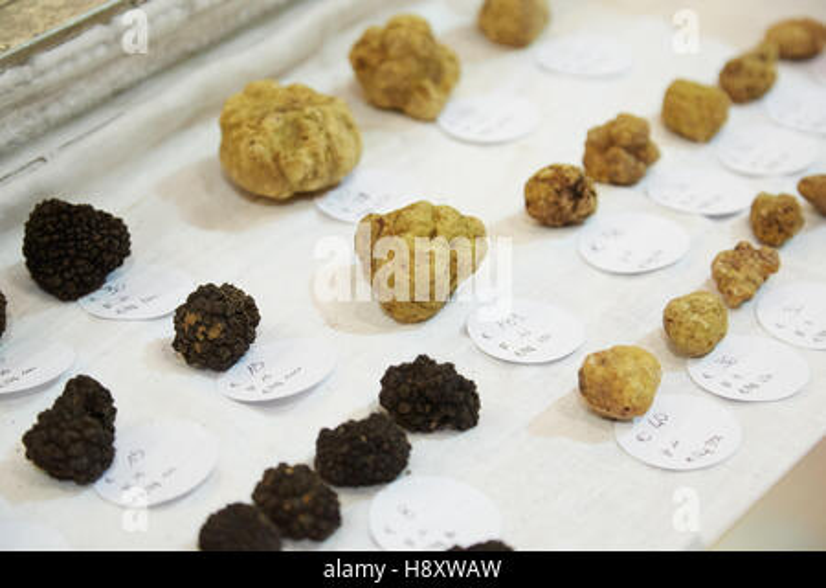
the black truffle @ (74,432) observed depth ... 58 cm.
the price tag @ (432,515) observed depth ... 58 cm.
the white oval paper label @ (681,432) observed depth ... 62 cm.
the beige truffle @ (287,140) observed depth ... 74 cm.
